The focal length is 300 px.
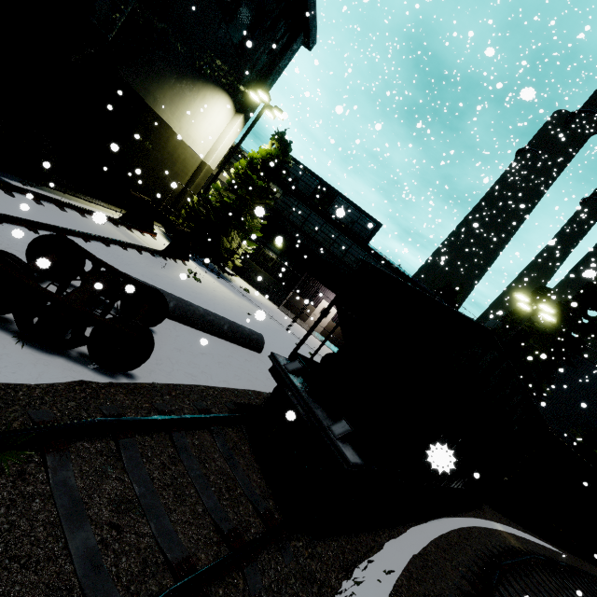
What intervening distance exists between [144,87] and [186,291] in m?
8.93

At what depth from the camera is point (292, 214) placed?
22.6 m

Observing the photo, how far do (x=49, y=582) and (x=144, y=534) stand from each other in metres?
0.90

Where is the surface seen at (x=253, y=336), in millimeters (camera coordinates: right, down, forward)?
(-1653, 1380, 10906)

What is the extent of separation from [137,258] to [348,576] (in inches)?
430

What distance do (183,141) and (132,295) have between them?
13287mm

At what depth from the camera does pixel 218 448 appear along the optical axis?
205 inches

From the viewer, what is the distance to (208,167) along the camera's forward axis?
765 inches

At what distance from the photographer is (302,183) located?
2538 cm

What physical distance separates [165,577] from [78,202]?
546 inches

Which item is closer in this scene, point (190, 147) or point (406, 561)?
point (406, 561)

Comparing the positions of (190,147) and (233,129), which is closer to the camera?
(190,147)

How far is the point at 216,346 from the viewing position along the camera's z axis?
9.16 m

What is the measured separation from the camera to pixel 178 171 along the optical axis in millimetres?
18000

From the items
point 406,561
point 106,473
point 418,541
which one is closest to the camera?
point 106,473

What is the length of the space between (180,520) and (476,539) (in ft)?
34.0

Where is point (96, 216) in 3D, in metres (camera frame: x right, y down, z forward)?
(-2.82, -1.14, 4.16)

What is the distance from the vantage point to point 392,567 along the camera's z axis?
573cm

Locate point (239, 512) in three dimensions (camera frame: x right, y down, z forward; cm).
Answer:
(-86, 312, 435)

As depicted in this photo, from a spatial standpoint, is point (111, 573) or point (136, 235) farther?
point (136, 235)

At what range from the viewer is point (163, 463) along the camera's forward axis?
167 inches

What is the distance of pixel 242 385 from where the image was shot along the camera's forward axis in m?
8.09

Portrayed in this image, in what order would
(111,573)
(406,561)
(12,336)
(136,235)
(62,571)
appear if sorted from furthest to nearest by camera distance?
(136,235)
(406,561)
(12,336)
(111,573)
(62,571)
